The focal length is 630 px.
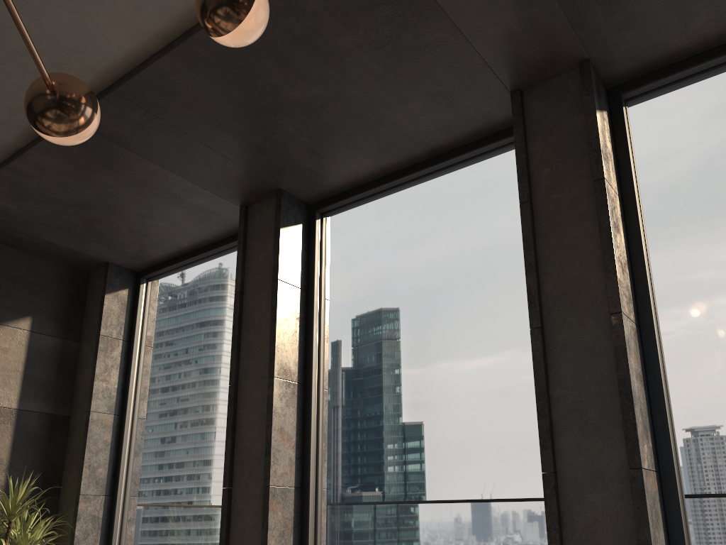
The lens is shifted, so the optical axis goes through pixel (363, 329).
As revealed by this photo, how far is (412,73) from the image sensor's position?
291cm

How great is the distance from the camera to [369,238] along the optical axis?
3.77m

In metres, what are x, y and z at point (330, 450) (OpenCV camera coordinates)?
(-0.18, 0.69, 3.57)

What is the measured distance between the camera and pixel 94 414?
4.69m

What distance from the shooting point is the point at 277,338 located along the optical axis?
11.9ft

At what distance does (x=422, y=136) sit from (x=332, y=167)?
586 mm

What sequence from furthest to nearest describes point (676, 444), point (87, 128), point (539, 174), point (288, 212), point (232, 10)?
point (288, 212) → point (539, 174) → point (676, 444) → point (87, 128) → point (232, 10)

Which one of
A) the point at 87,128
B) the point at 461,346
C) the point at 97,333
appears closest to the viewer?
the point at 87,128

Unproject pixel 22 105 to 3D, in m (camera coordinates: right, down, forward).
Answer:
(-1.74, -1.15, 3.20)

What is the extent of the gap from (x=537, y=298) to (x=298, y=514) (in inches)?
71.6

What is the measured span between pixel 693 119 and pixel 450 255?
128 cm

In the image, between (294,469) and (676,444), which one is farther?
(294,469)

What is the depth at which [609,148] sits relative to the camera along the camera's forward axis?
2.81 meters

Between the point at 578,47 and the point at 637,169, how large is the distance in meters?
0.61

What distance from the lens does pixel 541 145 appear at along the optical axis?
2891 mm

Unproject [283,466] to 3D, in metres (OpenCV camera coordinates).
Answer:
(-0.45, 0.76, 3.50)

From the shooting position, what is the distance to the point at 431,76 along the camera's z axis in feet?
9.62

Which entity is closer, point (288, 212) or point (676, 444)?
point (676, 444)

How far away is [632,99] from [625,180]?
43 centimetres

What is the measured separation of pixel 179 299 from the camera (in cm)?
482

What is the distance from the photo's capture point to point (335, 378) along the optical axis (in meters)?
3.67

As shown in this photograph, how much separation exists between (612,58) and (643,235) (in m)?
0.81

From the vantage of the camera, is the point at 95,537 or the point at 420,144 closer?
the point at 420,144
